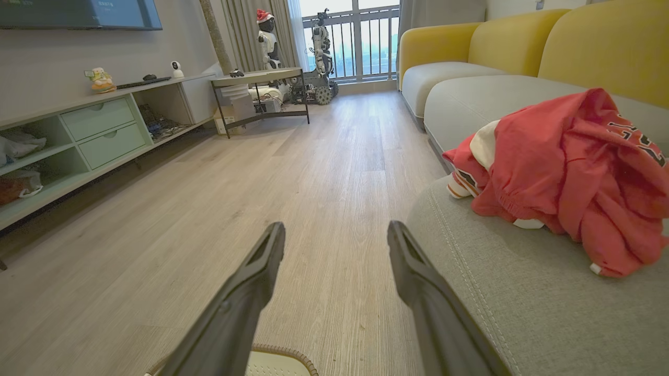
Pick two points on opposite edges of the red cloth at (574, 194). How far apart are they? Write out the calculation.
Actual size ≈ 17.8 cm
Edges: (527, 107), (619, 276)
Size in pixels = √((619 - 527)² + (276 - 107)²) = 192 px
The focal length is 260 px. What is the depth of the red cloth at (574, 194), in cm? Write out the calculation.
Depth = focal length · actual size / size in pixels = 260 · 17.8 / 192 = 24.1 cm
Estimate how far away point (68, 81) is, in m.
1.51
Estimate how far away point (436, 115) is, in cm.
130.0
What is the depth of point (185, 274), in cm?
83.1
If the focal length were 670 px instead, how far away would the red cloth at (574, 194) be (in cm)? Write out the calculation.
Depth = focal length · actual size / size in pixels = 670 · 17.8 / 192 = 62.1 cm
